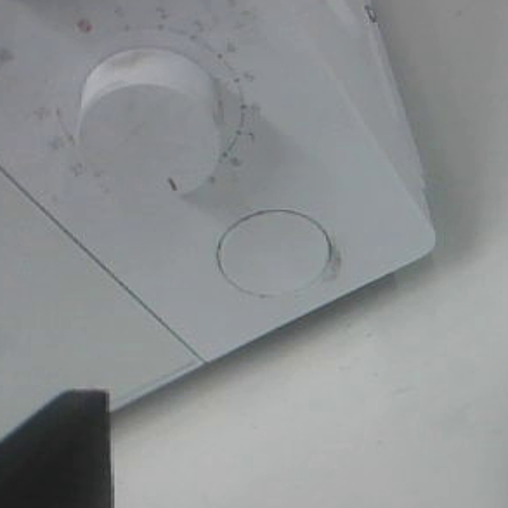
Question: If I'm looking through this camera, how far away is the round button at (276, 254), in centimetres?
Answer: 27.0 centimetres

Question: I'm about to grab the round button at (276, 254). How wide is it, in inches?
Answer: 1.4 inches

